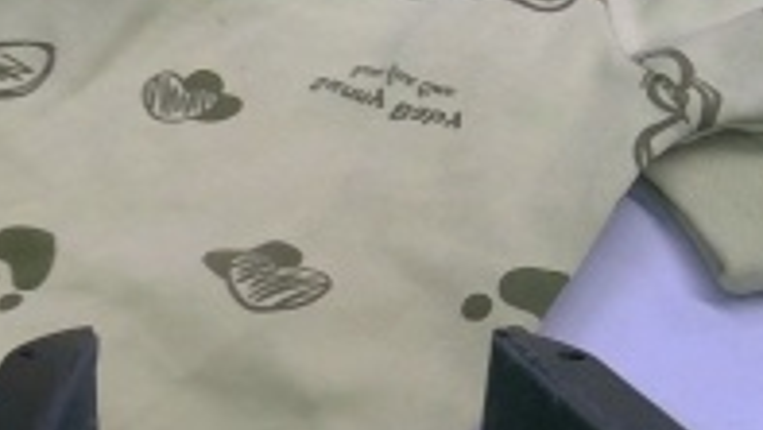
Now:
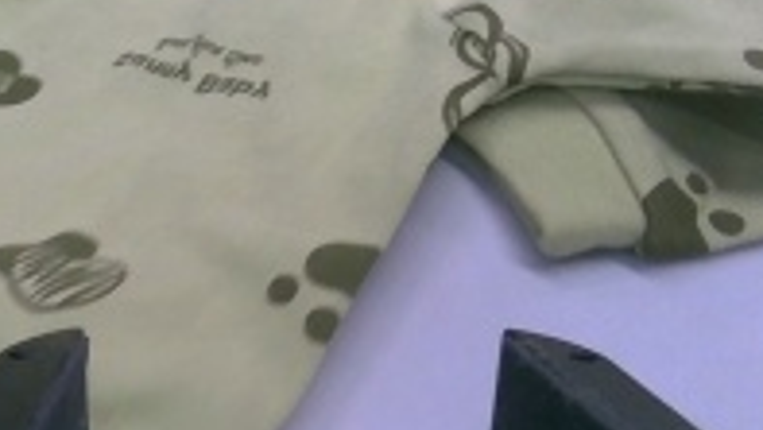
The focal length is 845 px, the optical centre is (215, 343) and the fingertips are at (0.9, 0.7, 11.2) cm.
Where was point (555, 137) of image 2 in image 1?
[742, 180]
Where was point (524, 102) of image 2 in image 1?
[713, 145]
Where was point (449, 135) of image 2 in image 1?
[638, 173]
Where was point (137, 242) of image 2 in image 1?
[339, 254]
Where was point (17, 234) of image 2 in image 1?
[227, 240]
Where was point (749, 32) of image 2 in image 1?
out of view
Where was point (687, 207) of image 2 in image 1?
out of view
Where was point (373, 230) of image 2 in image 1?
[563, 258]
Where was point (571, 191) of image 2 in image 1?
[755, 232]
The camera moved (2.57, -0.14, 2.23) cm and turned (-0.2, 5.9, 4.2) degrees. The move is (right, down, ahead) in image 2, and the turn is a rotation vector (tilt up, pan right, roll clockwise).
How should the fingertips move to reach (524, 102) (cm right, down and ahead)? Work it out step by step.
Same point in image 1: (713, 145)
Lens distortion: small
With the camera's turn undone = (713, 145) rotated by (0.2, -5.9, -4.2) degrees = (588, 121)
Shift in x = 588 - 524 = 64 px
Pixels from centre = 588 - 215 = 373 px
Depth = (focal length * move right - pixels from centre * move ahead) / shift = (845 * 2.57 - 373 * 2.23) / 64 = (2171.65 - 831.79) / 64 = 1339.86 / 64 = 20.9 cm
Right of the camera = (x - centre x) * depth / focal length = (524 - 215) * 20.9 / 845 = 7.6 cm
Down from the camera = (y - centre y) * depth / focal length = (102 - 343) * 20.9 / 845 = -6.0 cm
Offset = (right, down, depth) - fingertips = (7.6, -6.0, 20.9) - (0.9, 0.7, 11.2) = (6.7, -6.7, 9.7) cm
If I closed now, would that point be between the fingertips? no
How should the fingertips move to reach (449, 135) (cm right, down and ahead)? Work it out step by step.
Same point in image 1: (638, 173)
Lens distortion: small
With the camera's turn undone = (638, 173) rotated by (0.2, -5.9, -4.2) degrees = (522, 151)
Shift in x = 522 - 449 = 73 px
Pixels from centre = 522 - 215 = 307 px
Depth = (focal length * move right - pixels from centre * move ahead) / shift = (845 * 2.57 - 307 * 2.23) / 73 = (2171.65 - 684.61) / 73 = 1487.04 / 73 = 20.4 cm
Right of the camera = (x - centre x) * depth / focal length = (449 - 215) * 20.4 / 845 = 5.6 cm
Down from the camera = (y - centre y) * depth / focal length = (135 - 343) * 20.4 / 845 = -5.0 cm
Offset = (right, down, depth) - fingertips = (5.6, -5.0, 20.4) - (0.9, 0.7, 11.2) = (4.7, -5.7, 9.2) cm
If I closed now, would that point be between the fingertips? no
